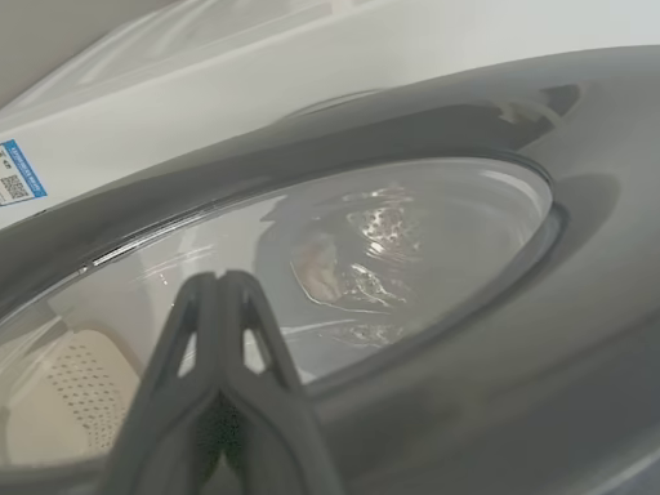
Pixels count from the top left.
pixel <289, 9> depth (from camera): 0.53m
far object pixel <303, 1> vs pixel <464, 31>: Pixel <303, 1>
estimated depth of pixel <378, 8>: 0.45m
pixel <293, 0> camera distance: 0.55m
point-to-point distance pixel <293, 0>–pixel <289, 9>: 0.02m
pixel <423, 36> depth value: 0.45m
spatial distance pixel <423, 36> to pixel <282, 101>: 0.12m
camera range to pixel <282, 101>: 0.50m
